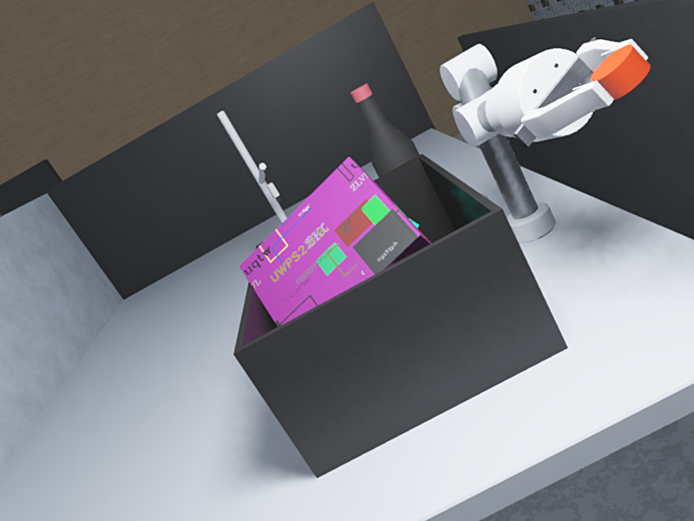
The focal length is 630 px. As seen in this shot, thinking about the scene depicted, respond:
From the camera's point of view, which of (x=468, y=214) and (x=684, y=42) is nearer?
(x=468, y=214)

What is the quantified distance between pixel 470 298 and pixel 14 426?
43.92 inches

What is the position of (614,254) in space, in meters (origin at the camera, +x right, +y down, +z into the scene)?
(0.328, -0.007, 0.773)

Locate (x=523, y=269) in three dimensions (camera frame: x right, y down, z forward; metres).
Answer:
(0.175, 0.009, 0.626)

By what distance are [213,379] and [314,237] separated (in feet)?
1.369

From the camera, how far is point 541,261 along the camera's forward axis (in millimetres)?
853

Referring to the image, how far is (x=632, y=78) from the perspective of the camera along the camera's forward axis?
1.680ft

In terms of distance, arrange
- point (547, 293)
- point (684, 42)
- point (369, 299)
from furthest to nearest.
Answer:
1. point (684, 42)
2. point (547, 293)
3. point (369, 299)

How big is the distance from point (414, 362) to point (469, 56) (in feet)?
1.383

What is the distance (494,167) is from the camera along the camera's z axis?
0.901 meters

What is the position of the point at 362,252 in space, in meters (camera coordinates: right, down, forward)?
(0.018, -0.010, 0.749)

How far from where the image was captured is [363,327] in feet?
2.068

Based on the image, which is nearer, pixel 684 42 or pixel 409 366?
pixel 409 366

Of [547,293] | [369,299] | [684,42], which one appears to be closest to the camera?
[369,299]

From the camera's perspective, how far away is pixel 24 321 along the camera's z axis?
1542 millimetres

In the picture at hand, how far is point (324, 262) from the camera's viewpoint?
771 mm

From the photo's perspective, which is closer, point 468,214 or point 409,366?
point 409,366

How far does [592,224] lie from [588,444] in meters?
0.416

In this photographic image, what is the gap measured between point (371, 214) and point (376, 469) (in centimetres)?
29.3

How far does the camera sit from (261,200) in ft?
6.775

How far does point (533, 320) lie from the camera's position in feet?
2.111

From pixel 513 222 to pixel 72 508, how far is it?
76.6 cm

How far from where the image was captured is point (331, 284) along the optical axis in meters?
0.755
